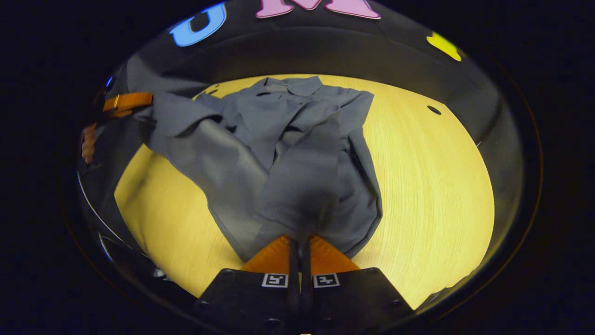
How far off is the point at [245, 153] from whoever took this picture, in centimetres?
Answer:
about 17.9 cm
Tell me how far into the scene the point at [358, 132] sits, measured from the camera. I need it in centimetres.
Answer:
about 19.9 cm
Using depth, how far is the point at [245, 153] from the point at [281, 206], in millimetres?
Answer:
about 86 mm
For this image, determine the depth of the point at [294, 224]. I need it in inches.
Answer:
about 5.7 in
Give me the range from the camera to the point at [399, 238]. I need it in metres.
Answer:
about 0.124 m
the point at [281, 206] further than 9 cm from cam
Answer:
yes
